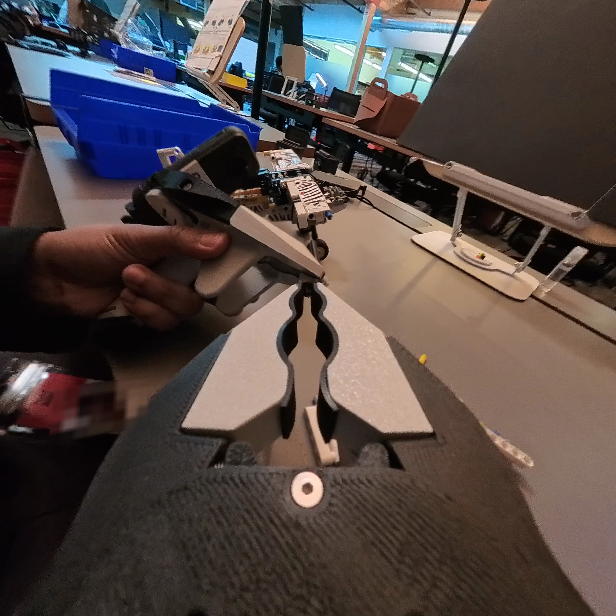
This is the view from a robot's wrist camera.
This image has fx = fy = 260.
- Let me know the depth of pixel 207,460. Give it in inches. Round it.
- approx. 2 inches
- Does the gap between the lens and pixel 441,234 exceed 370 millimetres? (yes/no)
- yes
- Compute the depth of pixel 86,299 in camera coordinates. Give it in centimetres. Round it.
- approx. 18 centimetres
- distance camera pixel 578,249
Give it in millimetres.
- approx. 450 millimetres
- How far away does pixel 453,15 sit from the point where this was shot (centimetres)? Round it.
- approx. 484 centimetres
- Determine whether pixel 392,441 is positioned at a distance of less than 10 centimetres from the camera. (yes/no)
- yes
